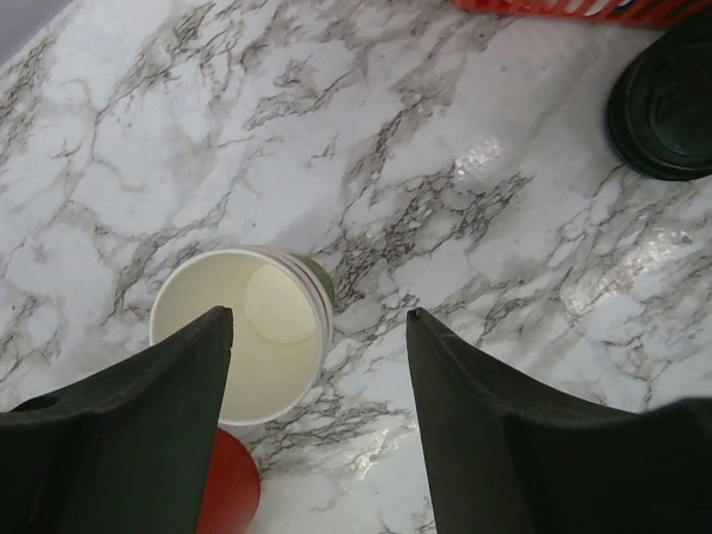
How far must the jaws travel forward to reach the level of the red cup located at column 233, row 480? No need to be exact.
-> 1 cm.
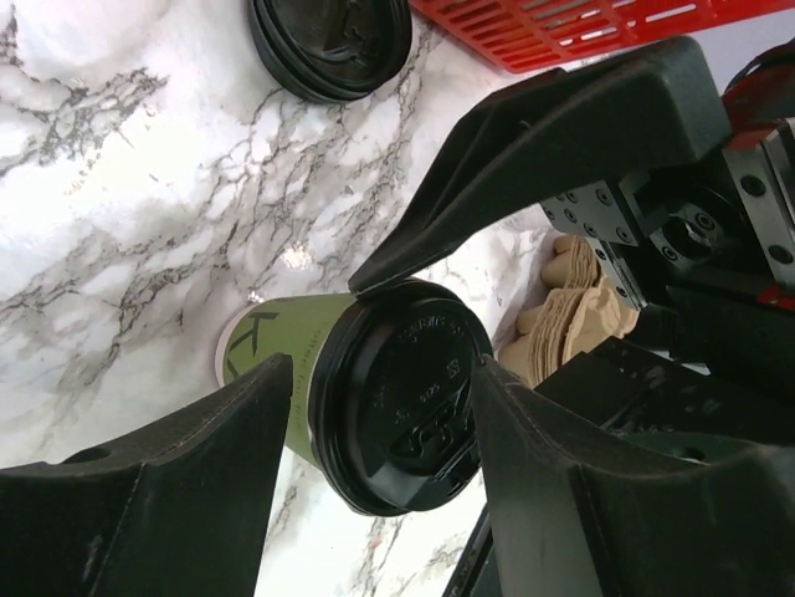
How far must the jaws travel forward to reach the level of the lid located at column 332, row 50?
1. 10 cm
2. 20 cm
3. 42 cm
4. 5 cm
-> 2
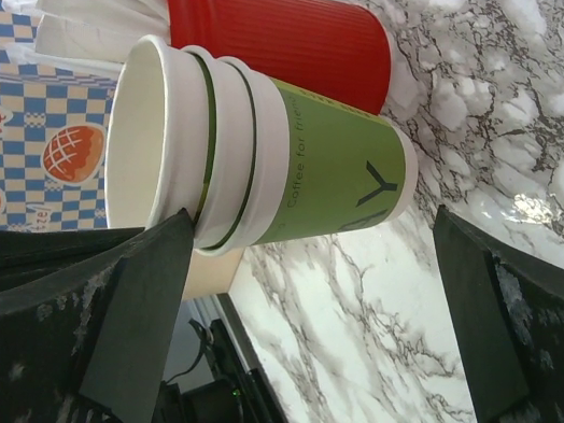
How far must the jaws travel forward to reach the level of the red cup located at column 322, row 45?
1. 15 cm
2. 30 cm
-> 1
